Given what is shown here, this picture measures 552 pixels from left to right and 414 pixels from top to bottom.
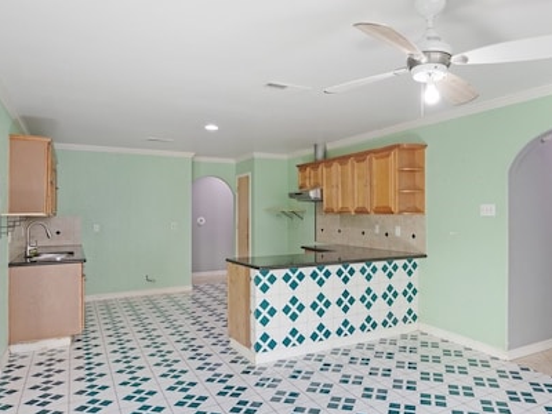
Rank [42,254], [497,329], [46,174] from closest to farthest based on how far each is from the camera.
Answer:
[497,329] → [46,174] → [42,254]

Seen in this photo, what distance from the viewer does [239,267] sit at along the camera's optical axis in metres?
4.43

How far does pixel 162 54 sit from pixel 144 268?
194 inches

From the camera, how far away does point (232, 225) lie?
9834mm

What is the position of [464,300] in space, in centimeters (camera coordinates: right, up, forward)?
(189, -93, 425)

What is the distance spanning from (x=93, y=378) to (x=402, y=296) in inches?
120

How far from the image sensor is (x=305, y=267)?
420 centimetres

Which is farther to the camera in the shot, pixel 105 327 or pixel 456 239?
pixel 105 327

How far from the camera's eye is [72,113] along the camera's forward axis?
4.88m

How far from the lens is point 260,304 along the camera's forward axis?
4080 millimetres

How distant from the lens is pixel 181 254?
7571 millimetres

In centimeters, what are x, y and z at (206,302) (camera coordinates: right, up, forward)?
(-99, -140, 666)

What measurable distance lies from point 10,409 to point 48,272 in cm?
164

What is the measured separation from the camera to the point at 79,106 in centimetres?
457

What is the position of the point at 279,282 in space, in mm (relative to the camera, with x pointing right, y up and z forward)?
(47, -695, 4136)

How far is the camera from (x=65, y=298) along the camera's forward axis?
4777mm

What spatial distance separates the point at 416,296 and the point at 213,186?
5836mm

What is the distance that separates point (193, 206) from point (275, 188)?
239cm

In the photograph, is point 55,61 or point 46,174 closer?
point 55,61

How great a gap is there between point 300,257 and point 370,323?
1019mm

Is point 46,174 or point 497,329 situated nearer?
point 497,329

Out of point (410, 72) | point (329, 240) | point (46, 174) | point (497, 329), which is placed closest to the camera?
point (410, 72)

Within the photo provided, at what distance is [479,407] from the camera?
2925mm
